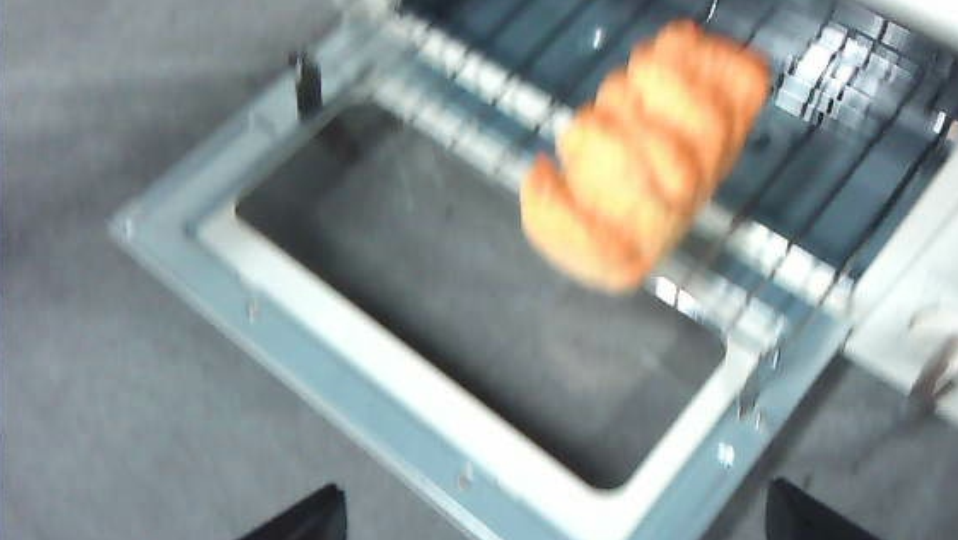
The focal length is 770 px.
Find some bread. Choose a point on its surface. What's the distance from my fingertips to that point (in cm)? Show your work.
Where the fingertips would meet: at (561, 507), depth ≈ 12.3 cm
Bread: at (646, 152), depth ≈ 26.0 cm
Ahead = object depth − fingertip depth = 26.0 − 12.3 = 13.7 cm
Right of the fingertips ≈ 3.0 cm
Down from the fingertips ≈ -8.7 cm
Distance = √(ahead² + right² + down²) = √(13.7² + 3.0² + (-8.7)²) = 16.5 cm
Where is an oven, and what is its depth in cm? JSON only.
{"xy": [490, 349], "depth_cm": 36.8}
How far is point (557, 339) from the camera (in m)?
0.368
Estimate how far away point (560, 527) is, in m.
0.299
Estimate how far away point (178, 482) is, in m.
0.347
